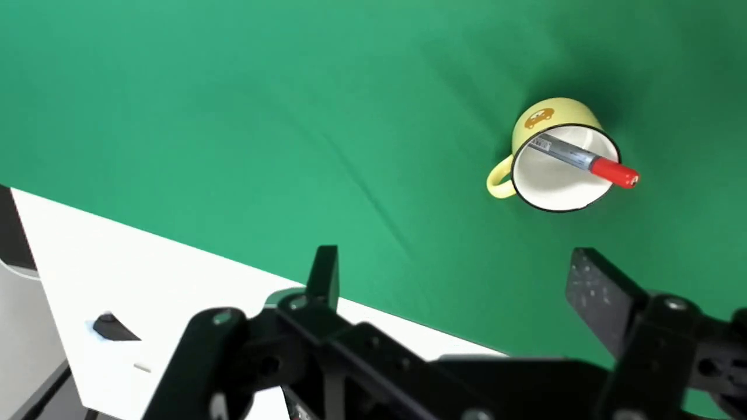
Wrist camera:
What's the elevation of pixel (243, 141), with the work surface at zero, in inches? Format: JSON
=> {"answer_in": 0.0}
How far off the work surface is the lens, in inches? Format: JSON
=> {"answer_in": 18.3}
